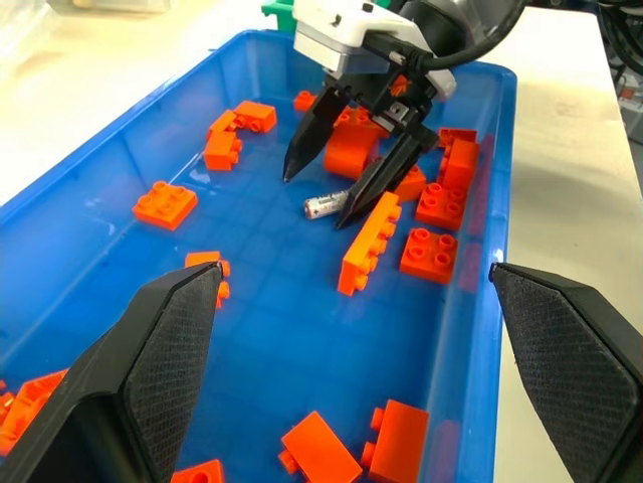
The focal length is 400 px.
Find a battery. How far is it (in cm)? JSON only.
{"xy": [319, 206], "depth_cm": 25.6}
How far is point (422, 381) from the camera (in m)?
0.19
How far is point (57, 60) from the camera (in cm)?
44.0
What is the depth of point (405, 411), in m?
0.16
